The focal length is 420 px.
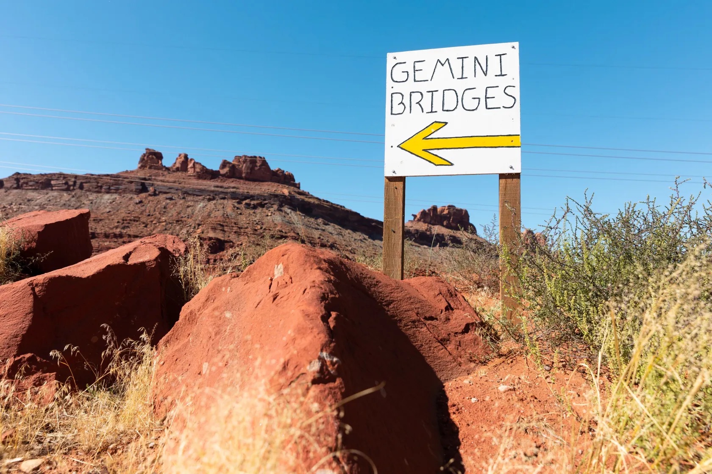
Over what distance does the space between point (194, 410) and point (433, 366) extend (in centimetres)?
143

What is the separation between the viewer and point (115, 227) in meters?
22.4

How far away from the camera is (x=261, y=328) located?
89.0 inches

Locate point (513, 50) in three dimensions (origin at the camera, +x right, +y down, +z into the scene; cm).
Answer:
(148, -175, 396)

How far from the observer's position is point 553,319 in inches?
110

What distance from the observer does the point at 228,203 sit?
99.9ft

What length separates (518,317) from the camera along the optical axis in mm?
3391

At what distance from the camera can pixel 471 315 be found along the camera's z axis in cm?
318

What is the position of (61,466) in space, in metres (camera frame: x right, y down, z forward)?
(-1.46, 1.14, 2.08)

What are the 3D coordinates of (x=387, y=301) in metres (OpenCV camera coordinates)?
(0.22, 0.46, 2.98)

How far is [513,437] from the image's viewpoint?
1976mm

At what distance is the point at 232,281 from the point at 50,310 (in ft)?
5.22

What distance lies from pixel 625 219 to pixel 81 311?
4.34 meters

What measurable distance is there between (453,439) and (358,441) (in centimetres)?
71

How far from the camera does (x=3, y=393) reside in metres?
2.68

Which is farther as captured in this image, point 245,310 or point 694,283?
point 245,310

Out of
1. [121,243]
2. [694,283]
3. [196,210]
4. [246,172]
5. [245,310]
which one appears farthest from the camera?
[246,172]

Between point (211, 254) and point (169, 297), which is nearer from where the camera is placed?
point (169, 297)

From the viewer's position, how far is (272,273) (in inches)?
114

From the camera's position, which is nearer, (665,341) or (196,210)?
(665,341)

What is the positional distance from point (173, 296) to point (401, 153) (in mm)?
2844

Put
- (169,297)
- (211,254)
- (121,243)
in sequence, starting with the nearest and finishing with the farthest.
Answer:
(169,297) → (211,254) → (121,243)

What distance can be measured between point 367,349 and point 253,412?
0.84 meters
